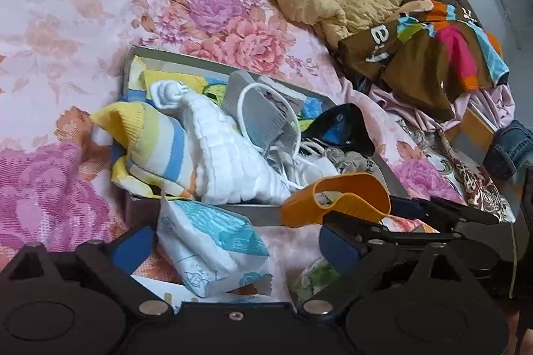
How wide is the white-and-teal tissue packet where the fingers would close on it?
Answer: Around 5.3 centimeters across.
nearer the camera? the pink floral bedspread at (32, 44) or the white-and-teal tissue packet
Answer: The white-and-teal tissue packet is closer.
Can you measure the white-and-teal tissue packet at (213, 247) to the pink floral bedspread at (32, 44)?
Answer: roughly 23.3 centimeters
